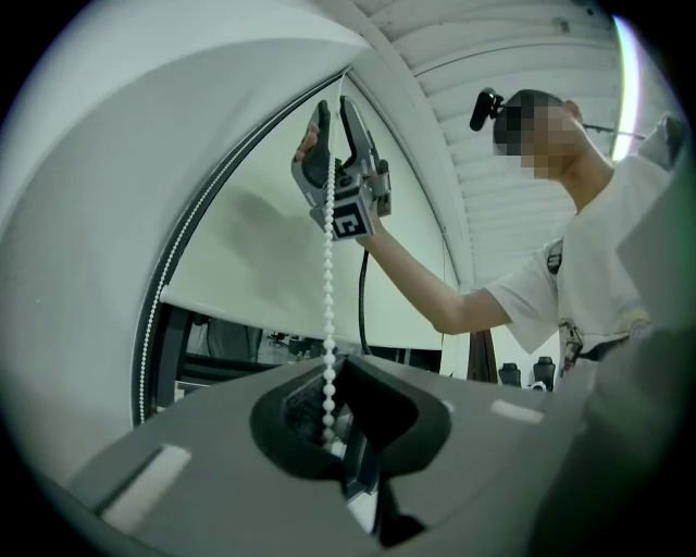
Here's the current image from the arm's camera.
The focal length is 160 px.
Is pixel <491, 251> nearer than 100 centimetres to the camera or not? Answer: No
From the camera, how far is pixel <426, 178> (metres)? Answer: Roughly 1.038 metres
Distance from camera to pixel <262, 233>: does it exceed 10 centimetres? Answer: Yes
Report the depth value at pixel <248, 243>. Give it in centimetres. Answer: Roughly 22.5 centimetres
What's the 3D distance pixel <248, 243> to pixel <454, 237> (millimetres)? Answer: Roughly 1985 millimetres
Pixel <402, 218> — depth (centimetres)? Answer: Roughly 71.7 centimetres
